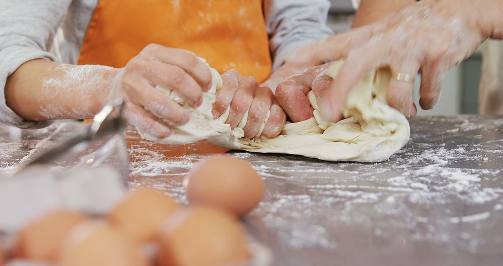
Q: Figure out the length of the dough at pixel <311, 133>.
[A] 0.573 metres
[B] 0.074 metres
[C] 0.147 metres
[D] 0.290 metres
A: D
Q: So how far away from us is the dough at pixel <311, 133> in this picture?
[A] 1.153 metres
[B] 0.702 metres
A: B
